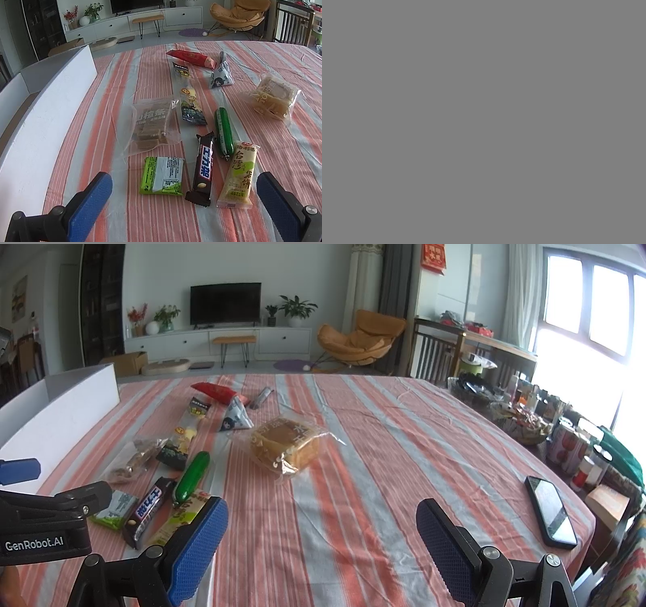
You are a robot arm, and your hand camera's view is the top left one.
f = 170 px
Input: what's the real distance the yellow rice-cake pack near [238, 176] to the striped tablecloth near [181, 238]
Answer in mm. A rough figure will do.
Output: 100 millimetres
Input: Out of the bagged bread near [274, 95] and the striped tablecloth near [181, 238], which is closer in?
Output: the striped tablecloth
Input: For a two-finger grasp, how wide is the green-white packet near [162, 175]? Answer in mm. A rough figure will do.
Output: 50 millimetres
Input: From where this photo was taken, how far away is the red pack near [190, 58]? Answer in mm. A rough figure will do.
Output: 425 millimetres
